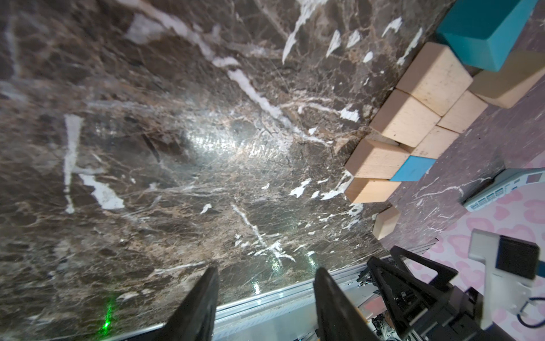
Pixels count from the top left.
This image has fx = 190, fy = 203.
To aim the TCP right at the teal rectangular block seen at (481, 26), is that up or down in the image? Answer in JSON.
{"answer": "up"}
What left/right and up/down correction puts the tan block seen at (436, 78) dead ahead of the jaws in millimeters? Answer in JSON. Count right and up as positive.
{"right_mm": 115, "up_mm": 82}
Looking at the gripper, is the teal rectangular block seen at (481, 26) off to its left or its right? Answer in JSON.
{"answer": "right"}
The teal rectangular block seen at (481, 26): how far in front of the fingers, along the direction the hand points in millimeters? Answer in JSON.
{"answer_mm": 65}
